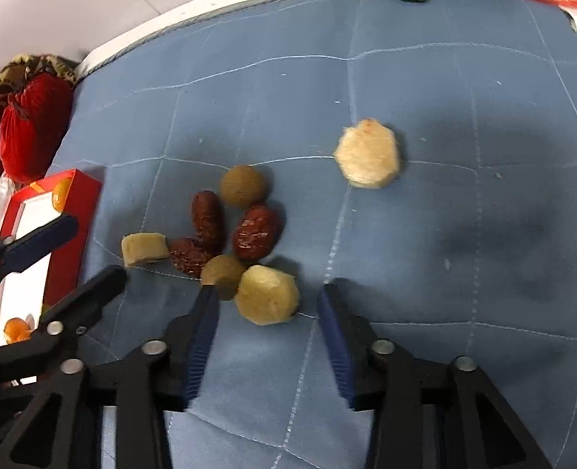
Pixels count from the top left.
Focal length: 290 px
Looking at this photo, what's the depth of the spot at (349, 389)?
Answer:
2.8 in.
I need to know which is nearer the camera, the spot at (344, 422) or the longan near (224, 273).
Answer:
The spot at (344, 422).
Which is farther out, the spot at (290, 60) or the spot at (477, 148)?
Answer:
The spot at (290, 60).
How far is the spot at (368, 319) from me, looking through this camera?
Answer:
4.3 in.
